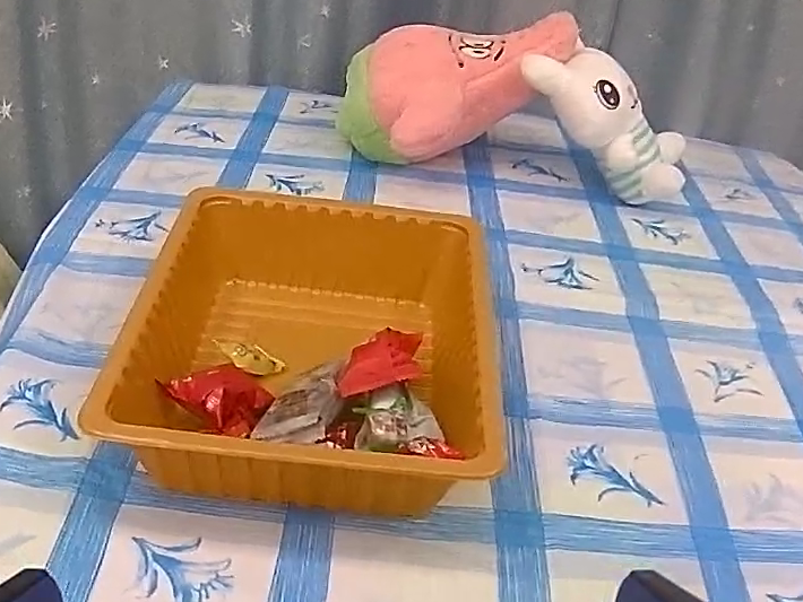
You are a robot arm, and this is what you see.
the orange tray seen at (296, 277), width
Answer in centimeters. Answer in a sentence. The real-world width of the orange tray seen at (296, 277) is close to 21.2 cm.
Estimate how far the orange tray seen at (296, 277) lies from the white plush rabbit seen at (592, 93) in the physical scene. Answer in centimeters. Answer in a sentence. As the crow flies, the white plush rabbit seen at (592, 93) to the orange tray seen at (296, 277) is 33.3 cm.
